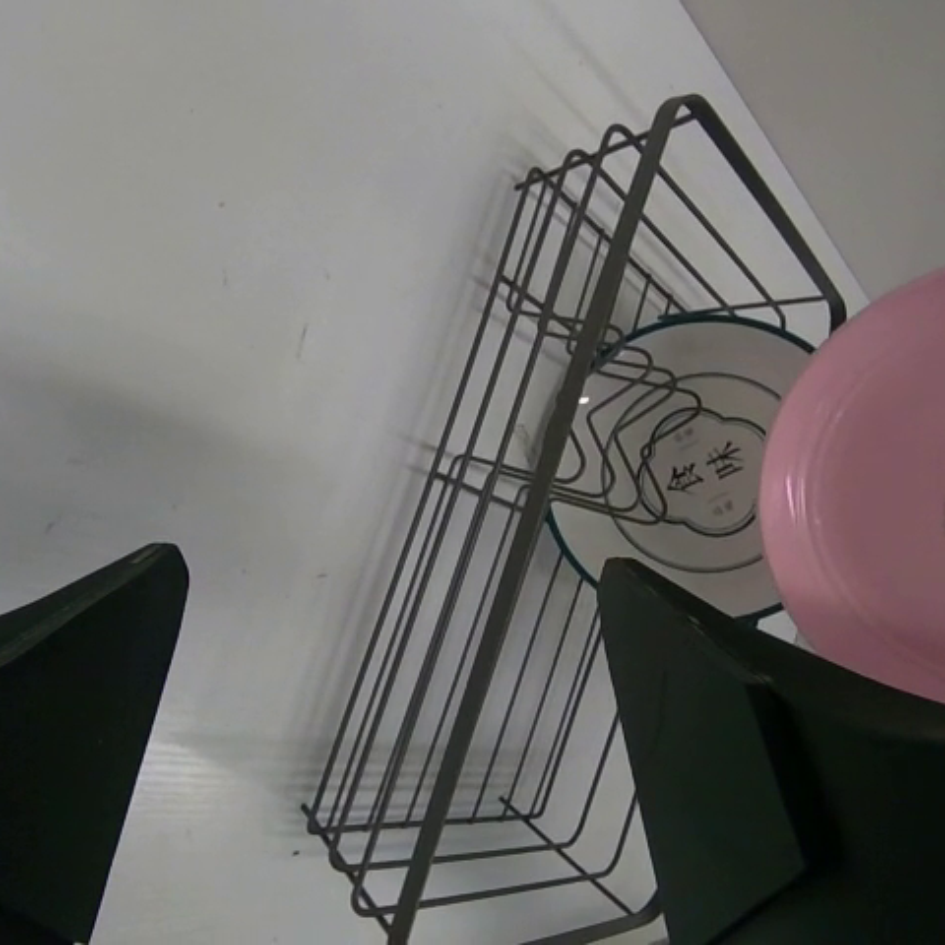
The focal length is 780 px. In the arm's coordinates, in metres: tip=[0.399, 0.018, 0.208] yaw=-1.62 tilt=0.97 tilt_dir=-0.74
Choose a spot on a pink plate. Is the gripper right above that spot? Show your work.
Pink plate: pixel (932, 493)
Where the gripper would land: (52, 447)
Gap right in the picture ≈ 0.297 m
Gap up in the picture ≈ -0.023 m
Picture right, in the arm's axes = (cos(yaw), sin(yaw)) = (cos(-1.62), sin(-1.62)) = (-0.049, -0.999)
Picture up, in the arm's axes = (-sin(yaw), cos(yaw)) = (0.999, -0.049)
Move = gap right × picture right + gap up × picture up = 0.297 × (-0.049, -0.999) + (-0.023) × (0.999, -0.049) = (-0.038, -0.296) m
Target = tip + move = (0.399, 0.018) + (-0.038, -0.296) = (0.361, -0.278) m
Distance to move = √((-0.038)² + (-0.296)²) = 0.298 m
Lined up (within 0.02 m)? 0.298 ≥ 0.02, so no
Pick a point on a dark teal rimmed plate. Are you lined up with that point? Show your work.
Dark teal rimmed plate: pixel (686, 493)
Where the gripper would land: (52, 447)
Gap right in the picture ≈ 0.317 m
Gap up in the picture ≈ -0.047 m
Picture right, in the arm's axes = (cos(yaw), sin(yaw)) = (cos(-1.62), sin(-1.62)) = (-0.049, -0.999)
Picture up, in the arm's axes = (-sin(yaw), cos(yaw)) = (0.999, -0.049)
Move = gap right × picture right + gap up × picture up = 0.317 × (-0.049, -0.999) + (-0.047) × (0.999, -0.049) = (-0.062, -0.314) m
Target = tip + move = (0.399, 0.018) + (-0.062, -0.314) = (0.337, -0.296) m
Distance to move = √((-0.062)² + (-0.314)²) = 0.320 m
Lined up (within 0.02 m)? 0.320 ≥ 0.02, so no
